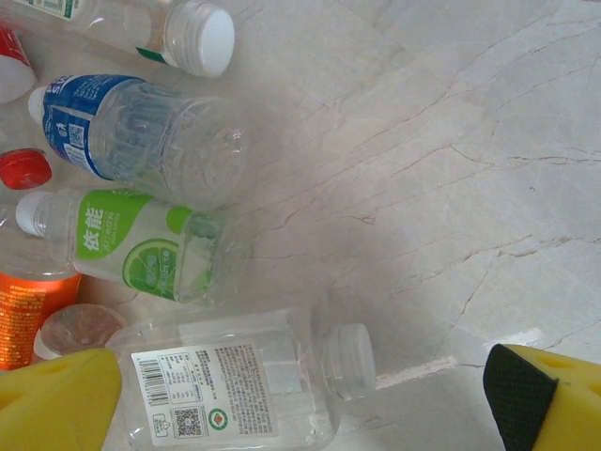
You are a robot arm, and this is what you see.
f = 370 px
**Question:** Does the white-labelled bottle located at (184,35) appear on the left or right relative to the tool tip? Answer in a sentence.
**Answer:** That's left.

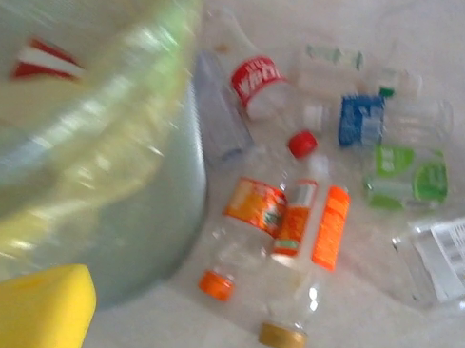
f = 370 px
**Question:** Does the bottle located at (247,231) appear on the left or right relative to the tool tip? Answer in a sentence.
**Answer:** That's left.

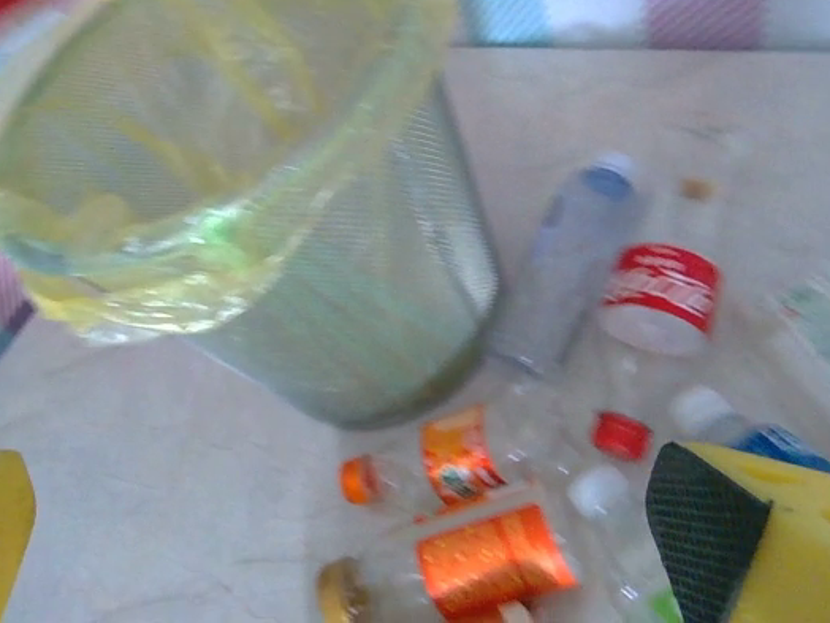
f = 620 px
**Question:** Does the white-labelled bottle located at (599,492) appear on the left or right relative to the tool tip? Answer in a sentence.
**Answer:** That's right.

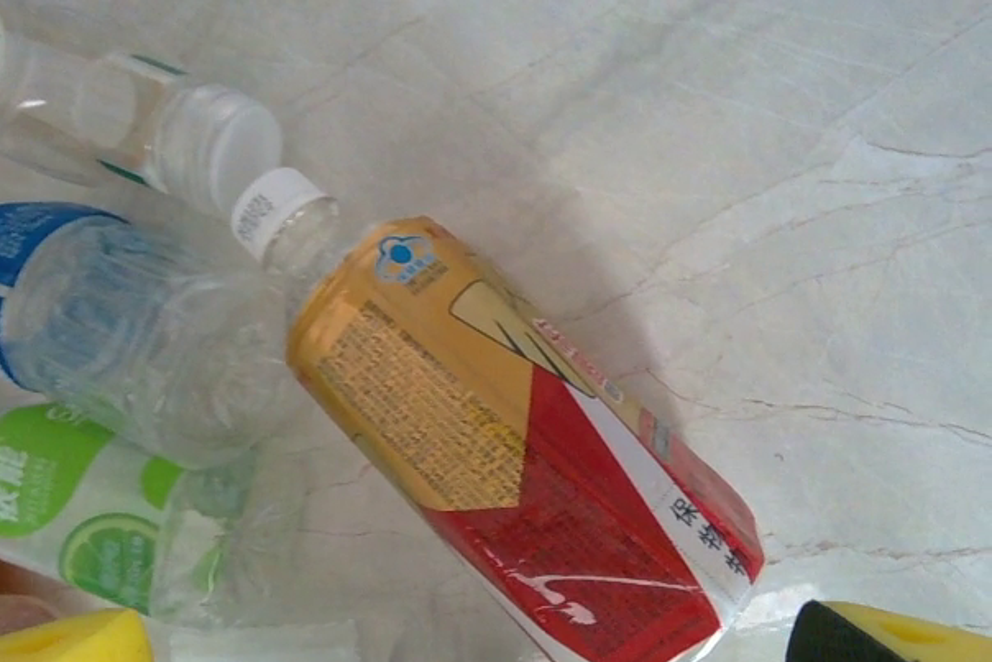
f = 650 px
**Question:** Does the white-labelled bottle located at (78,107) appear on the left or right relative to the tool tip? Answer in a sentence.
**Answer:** That's left.

